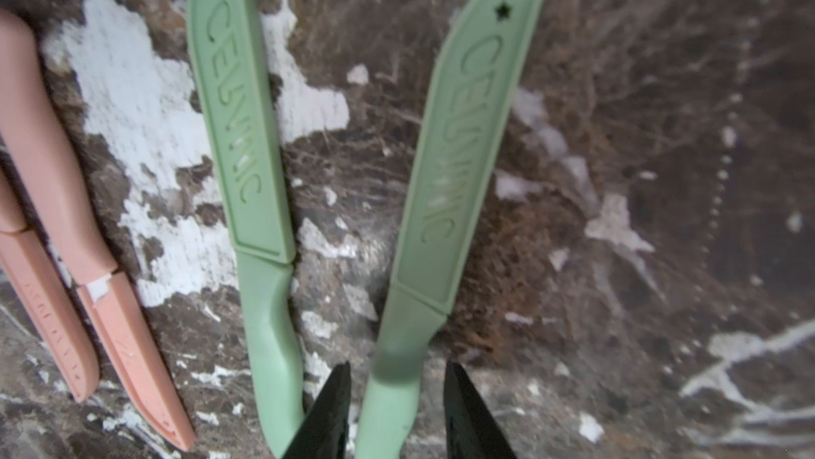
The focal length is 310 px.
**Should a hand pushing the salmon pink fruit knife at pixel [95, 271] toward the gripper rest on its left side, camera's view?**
yes

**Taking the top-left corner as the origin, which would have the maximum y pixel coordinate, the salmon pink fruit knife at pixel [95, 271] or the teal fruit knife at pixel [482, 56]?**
the salmon pink fruit knife

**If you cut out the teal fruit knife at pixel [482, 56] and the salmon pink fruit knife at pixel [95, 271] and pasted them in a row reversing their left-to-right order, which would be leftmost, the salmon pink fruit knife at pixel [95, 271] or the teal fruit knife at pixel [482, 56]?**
the teal fruit knife

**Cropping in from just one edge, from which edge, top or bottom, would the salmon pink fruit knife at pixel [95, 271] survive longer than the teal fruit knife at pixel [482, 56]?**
top

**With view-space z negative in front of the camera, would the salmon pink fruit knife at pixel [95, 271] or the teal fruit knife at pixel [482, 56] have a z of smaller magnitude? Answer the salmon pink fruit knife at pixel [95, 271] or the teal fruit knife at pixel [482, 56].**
the teal fruit knife

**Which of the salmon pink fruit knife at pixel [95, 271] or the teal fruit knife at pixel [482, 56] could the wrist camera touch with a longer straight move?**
the salmon pink fruit knife

